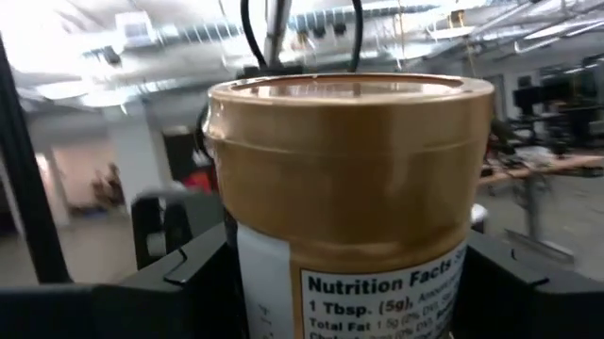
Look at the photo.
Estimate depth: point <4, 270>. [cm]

approximately 375.5 cm

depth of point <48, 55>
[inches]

approximately 141.0 in

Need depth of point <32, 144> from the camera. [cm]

approximately 54.1 cm

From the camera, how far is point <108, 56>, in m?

approximately 3.785 m

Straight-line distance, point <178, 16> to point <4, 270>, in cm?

approximately 380.1 cm

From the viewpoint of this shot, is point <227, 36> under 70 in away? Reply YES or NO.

NO

